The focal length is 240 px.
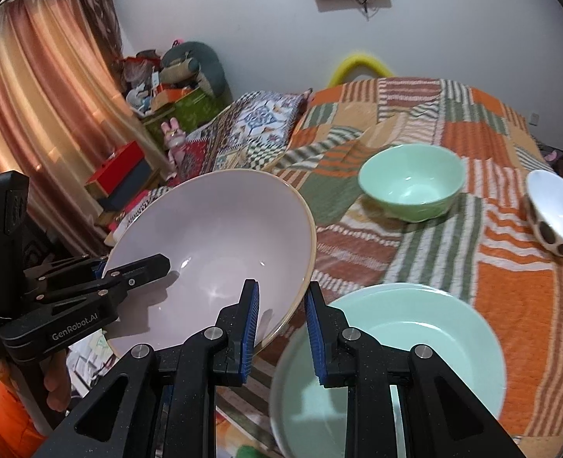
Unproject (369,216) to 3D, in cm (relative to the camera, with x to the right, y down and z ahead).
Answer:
(11.6, -1.7, 30.3)

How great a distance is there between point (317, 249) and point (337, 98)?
0.564 m

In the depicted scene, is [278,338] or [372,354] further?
[278,338]

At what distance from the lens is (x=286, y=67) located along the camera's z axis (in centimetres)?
126.0

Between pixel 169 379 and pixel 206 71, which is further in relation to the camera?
pixel 206 71

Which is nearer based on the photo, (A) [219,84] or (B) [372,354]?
(B) [372,354]

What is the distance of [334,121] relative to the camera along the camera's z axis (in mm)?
587

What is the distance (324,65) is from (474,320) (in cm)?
148.5

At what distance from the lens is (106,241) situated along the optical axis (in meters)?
0.693

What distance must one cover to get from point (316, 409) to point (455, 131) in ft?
1.742

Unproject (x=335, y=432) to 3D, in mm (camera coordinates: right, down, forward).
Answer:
(42, 158, 133)

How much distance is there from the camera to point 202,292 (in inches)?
6.89

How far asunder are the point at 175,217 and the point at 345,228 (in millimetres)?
205

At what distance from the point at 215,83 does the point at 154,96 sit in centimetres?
41.7

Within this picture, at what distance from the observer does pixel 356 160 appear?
0.399 m

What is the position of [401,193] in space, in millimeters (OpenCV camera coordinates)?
(171, -51, 308)

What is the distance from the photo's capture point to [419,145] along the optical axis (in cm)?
29.7

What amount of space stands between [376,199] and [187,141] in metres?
0.841

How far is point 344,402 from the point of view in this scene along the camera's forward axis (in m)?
0.152

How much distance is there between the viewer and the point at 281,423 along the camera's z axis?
0.140m

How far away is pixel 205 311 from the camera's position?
0.165 meters

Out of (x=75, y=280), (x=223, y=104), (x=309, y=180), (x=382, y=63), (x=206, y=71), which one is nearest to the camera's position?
(x=75, y=280)

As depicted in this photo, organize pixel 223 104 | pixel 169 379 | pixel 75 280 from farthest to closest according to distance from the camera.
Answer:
pixel 223 104 → pixel 75 280 → pixel 169 379
